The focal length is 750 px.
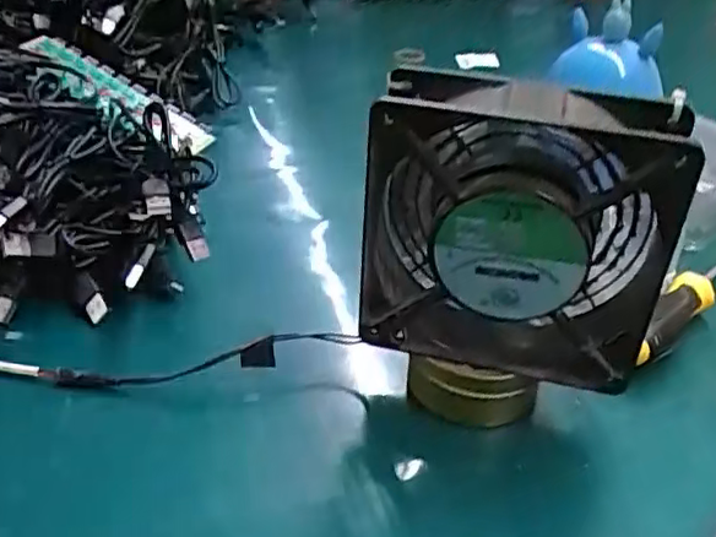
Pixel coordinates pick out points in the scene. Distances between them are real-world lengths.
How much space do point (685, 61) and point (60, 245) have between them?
0.74 m

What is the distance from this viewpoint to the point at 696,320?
1.380ft

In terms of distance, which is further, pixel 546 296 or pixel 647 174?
pixel 546 296

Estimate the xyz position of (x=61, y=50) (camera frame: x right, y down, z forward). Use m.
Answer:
(-0.194, -0.143, 0.491)

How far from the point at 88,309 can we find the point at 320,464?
156mm

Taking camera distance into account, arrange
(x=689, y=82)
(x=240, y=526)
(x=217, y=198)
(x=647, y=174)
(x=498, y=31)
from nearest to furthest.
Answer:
(x=647, y=174)
(x=240, y=526)
(x=217, y=198)
(x=689, y=82)
(x=498, y=31)

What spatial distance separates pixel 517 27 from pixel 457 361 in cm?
84.8

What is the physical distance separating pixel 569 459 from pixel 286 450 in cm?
13.1

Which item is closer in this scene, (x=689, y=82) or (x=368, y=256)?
(x=368, y=256)

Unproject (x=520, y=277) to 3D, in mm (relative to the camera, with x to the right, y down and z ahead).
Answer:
(66, 4, 307)

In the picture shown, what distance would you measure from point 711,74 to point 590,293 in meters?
0.65

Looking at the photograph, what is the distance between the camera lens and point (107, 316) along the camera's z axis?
399 millimetres

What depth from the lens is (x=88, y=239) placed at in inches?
15.94

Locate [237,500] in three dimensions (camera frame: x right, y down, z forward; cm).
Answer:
(-5.0, 9.7, 31.3)

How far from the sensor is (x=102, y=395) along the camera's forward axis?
356mm

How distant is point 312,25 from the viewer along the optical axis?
33.33 inches

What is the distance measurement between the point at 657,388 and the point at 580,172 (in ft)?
0.44

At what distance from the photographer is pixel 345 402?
0.38 metres

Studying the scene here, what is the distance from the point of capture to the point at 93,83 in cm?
49.8

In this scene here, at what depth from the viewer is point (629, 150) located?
0.862 feet

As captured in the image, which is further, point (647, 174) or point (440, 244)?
point (440, 244)

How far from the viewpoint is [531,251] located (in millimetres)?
303

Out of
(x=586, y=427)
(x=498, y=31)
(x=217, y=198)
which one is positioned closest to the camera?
(x=586, y=427)
